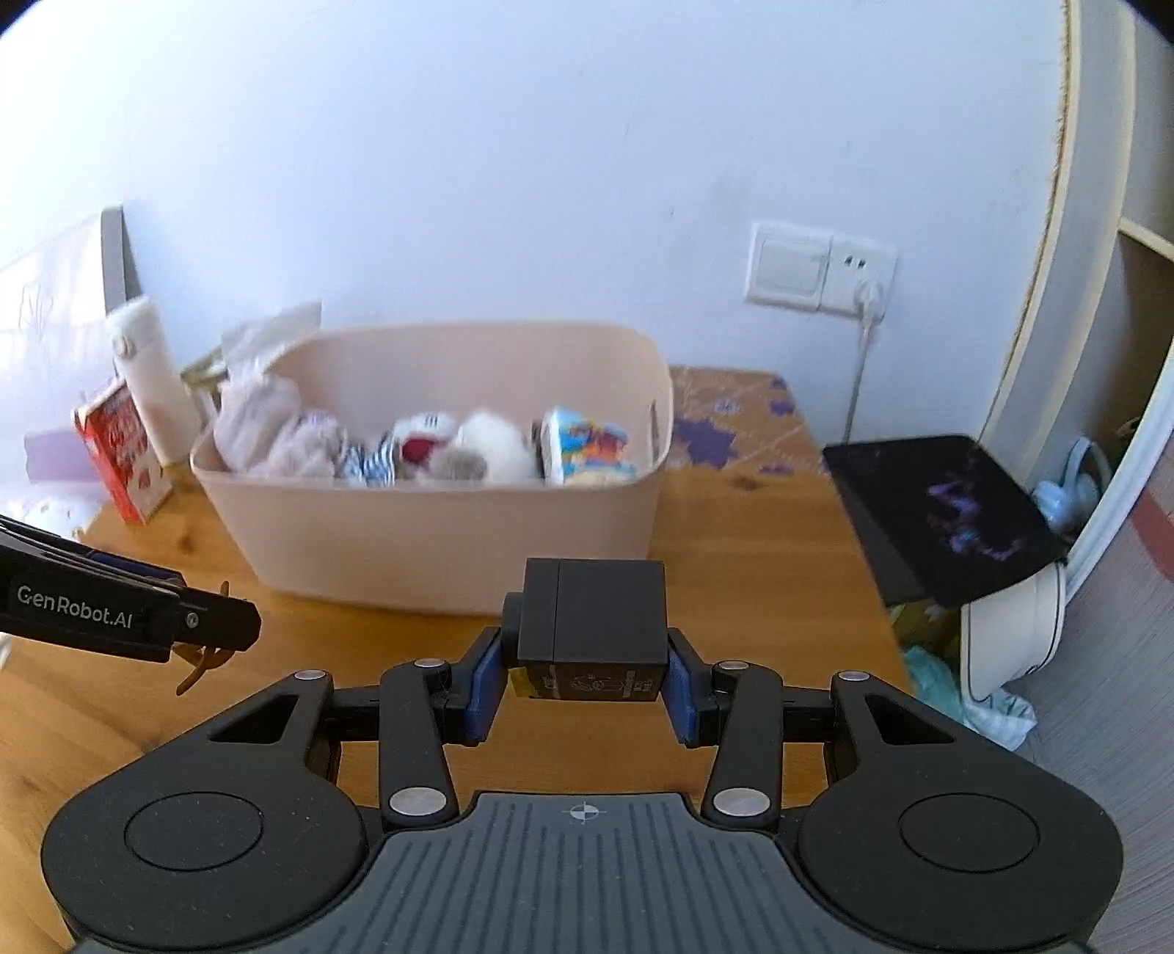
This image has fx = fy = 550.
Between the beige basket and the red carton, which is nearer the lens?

The beige basket.

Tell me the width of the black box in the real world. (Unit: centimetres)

3.1 centimetres.

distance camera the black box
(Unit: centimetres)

11.3 centimetres.

